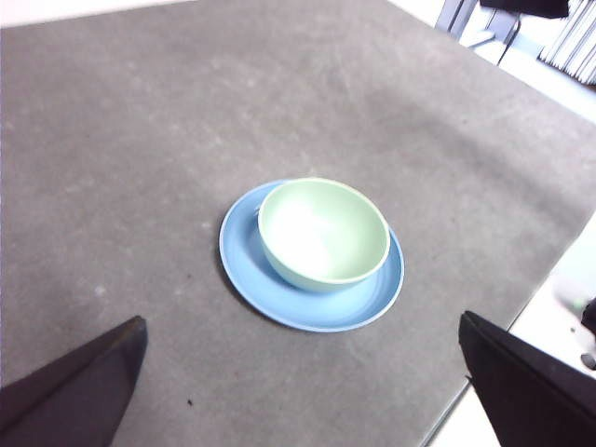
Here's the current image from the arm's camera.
Check if point (456,137) is closer to camera than point (183,185). (Y/N)

N

Camera-to-point (201,331) range?

That's 0.387 metres.

Give me the direct distance from point (372,253) to point (444,297).

They're about 0.104 metres apart.

distance point (456,137) and point (183,185)

Just about 0.451 metres.

What's the depth to point (500,315)?

I'd say 0.474 metres.

which is deeper point (444,297) or point (182,84)

Point (182,84) is further.

is point (372,253) further away than 0.3 metres from cam
(Y/N)

Y

